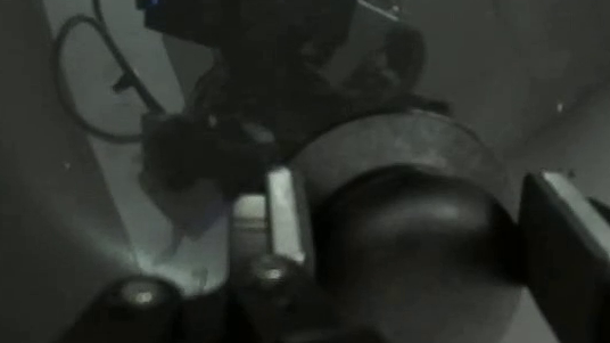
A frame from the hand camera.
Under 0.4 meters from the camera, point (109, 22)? Yes
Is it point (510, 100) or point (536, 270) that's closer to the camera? Point (536, 270)
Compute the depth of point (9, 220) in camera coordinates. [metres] 0.213 meters
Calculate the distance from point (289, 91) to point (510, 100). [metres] 0.058 meters
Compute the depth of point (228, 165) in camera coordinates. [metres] 0.215 meters
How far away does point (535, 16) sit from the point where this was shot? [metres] 0.217 meters
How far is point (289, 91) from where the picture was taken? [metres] 0.214 meters
